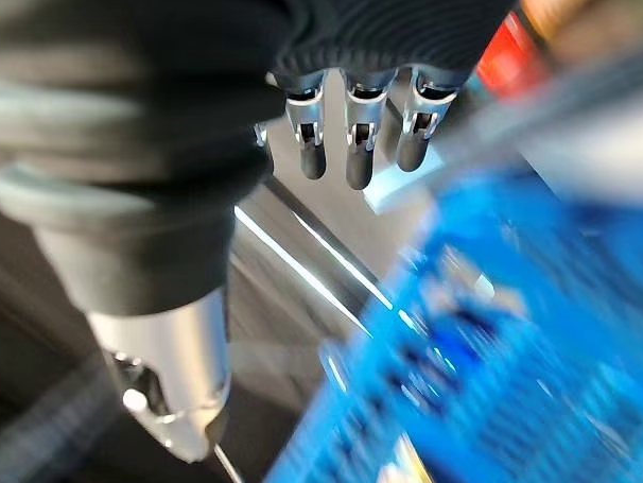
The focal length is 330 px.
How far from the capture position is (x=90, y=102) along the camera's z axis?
45mm

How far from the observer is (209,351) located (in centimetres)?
8.6

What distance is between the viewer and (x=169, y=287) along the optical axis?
0.209ft

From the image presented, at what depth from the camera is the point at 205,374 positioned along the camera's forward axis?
0.299ft

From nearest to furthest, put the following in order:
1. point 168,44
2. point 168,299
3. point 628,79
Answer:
point 168,44 < point 168,299 < point 628,79

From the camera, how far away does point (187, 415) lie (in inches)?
3.91

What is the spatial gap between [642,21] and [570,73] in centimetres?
3.5

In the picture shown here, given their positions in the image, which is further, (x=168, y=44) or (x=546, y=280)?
(x=546, y=280)

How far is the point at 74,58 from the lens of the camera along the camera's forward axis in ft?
0.136

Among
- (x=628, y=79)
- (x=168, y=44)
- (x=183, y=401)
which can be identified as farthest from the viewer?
(x=628, y=79)

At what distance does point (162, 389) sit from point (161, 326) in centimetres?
2.8

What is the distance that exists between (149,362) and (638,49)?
247 millimetres

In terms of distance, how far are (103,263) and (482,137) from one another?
0.224 metres

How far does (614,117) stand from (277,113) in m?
0.189

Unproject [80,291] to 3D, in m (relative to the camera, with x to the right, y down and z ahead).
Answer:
(-0.048, 0.010, 0.065)

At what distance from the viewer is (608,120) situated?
6.88 inches

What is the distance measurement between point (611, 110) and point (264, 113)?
19.4 cm

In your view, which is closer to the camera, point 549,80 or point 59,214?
point 59,214

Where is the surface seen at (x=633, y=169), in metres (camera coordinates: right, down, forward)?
(0.155, -0.036, 0.173)

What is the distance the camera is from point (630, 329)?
0.180 metres

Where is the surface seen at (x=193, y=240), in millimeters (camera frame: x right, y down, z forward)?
(-23, 0, 59)

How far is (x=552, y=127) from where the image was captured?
19.0 cm
